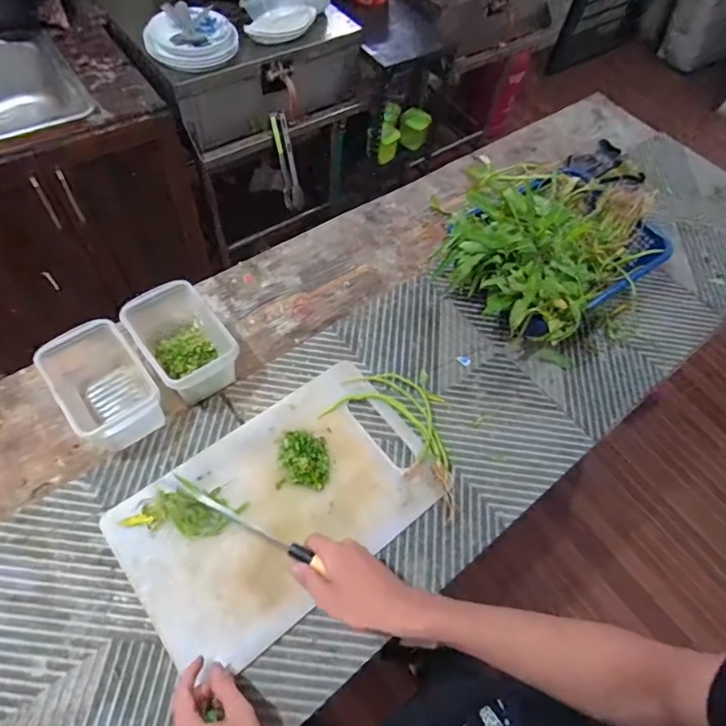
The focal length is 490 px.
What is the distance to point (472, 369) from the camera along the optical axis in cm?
77.2

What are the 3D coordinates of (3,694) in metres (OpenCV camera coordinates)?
(-0.385, 0.355, 0.520)

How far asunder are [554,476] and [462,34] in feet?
5.238

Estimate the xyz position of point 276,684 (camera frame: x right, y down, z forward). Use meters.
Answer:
(-0.097, 0.360, 0.544)

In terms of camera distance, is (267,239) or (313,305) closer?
(313,305)

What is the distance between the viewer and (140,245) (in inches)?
53.54

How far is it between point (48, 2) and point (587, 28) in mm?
2207

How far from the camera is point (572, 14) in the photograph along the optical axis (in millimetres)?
2245

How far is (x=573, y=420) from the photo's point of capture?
75.1cm

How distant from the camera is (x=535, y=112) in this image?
2369 millimetres

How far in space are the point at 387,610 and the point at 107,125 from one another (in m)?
1.189

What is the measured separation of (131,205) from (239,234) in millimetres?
1014

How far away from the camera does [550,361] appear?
78.9cm

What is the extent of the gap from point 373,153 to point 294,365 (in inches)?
47.40

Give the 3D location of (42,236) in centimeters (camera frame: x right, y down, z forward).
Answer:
(-82.4, -32.4, 124.8)

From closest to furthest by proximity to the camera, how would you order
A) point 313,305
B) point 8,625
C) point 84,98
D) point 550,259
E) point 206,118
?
point 8,625 < point 550,259 < point 313,305 < point 84,98 < point 206,118

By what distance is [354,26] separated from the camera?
1355mm

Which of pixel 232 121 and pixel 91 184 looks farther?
pixel 232 121

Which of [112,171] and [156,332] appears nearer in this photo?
[156,332]

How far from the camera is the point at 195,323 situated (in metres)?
0.758

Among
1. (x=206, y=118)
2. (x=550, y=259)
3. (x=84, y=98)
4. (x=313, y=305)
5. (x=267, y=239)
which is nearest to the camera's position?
(x=550, y=259)

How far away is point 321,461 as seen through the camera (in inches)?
26.17

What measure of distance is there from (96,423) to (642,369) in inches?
34.14
